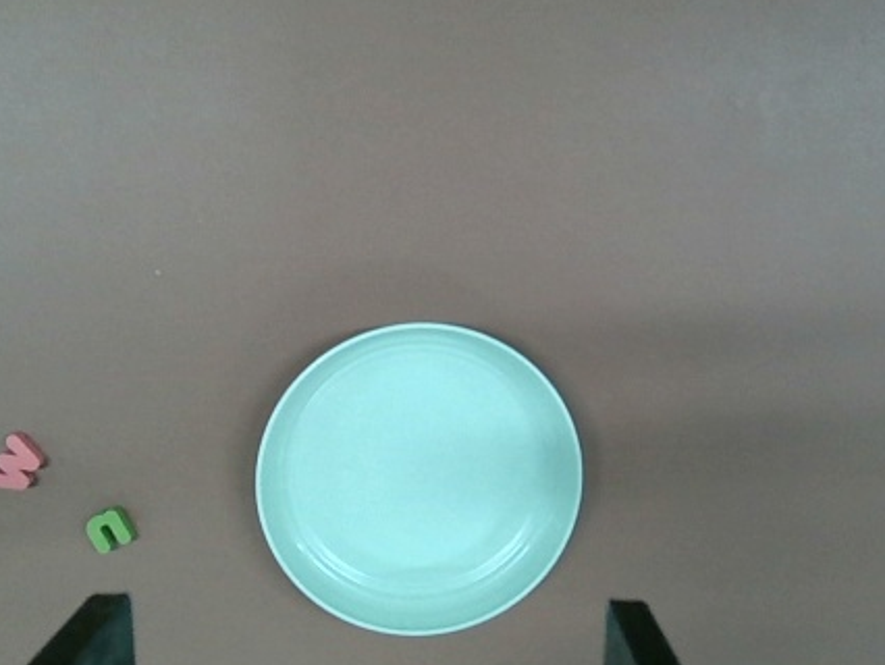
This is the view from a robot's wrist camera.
How far away does the blue plate sit from the point where this was shot?
1: 50.8cm 2: 111.2cm
1
I'm about to grab the blue plate. How wide is it?
1: 10.1cm 2: 5.2cm 3: 2.6cm 4: 19.7cm
4
